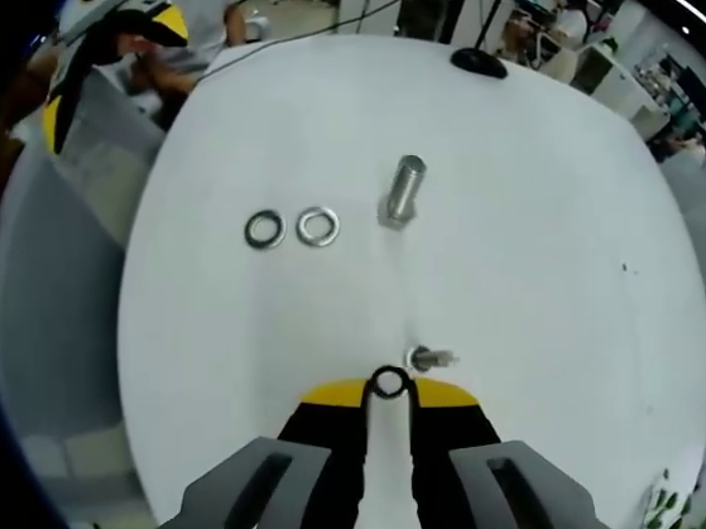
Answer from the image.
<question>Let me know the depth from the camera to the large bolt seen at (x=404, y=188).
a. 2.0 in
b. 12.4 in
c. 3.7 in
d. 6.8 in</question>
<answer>d</answer>
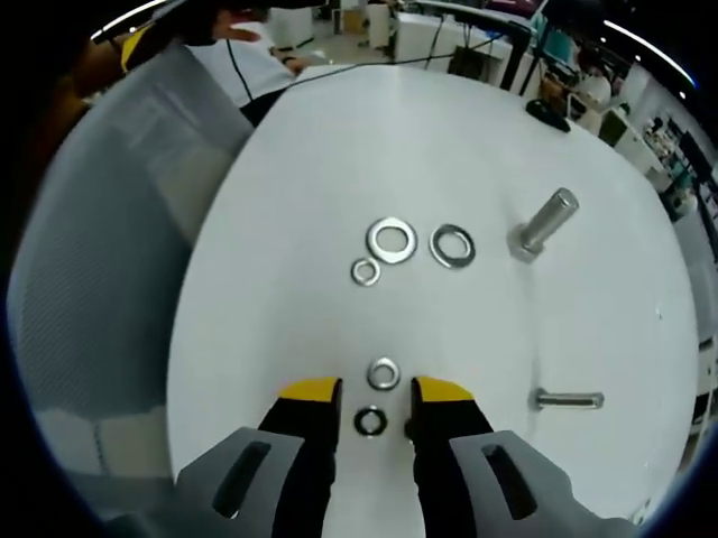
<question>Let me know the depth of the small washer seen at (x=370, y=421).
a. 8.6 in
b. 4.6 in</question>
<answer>b</answer>
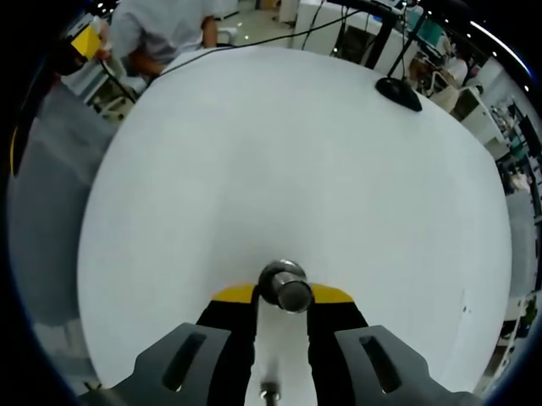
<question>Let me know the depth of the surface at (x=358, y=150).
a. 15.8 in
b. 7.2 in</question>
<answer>b</answer>
